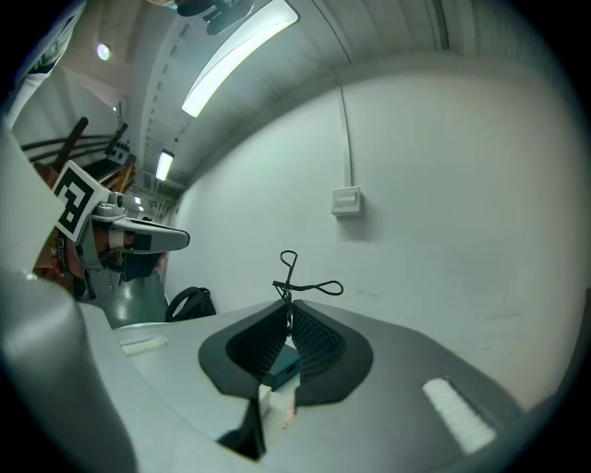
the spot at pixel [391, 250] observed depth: 33 centimetres
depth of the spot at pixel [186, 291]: 73 centimetres
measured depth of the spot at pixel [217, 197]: 111 centimetres
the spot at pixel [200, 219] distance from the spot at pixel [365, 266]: 147 centimetres
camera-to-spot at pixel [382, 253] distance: 34 centimetres
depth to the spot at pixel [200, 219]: 126 centimetres
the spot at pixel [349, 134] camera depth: 48 centimetres
